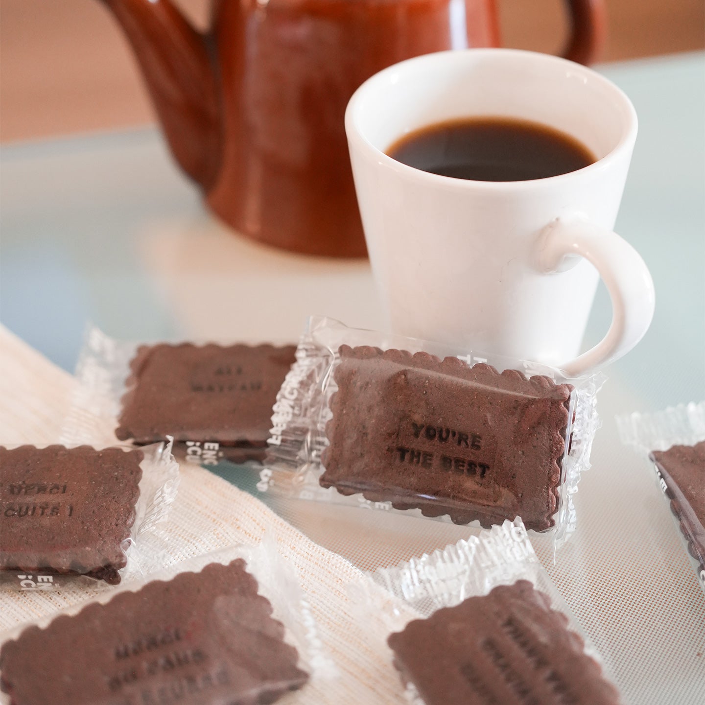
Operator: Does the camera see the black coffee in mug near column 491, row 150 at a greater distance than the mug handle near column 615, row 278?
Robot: yes
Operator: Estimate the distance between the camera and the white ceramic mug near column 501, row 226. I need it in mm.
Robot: around 340 mm
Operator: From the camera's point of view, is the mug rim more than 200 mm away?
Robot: yes
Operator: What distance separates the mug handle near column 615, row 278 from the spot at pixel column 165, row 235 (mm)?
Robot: around 208 mm
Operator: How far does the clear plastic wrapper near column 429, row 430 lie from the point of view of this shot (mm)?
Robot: around 350 mm
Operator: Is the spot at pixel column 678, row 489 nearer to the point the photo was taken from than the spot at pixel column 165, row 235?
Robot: yes
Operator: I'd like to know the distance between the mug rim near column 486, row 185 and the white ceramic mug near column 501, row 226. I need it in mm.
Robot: around 14 mm
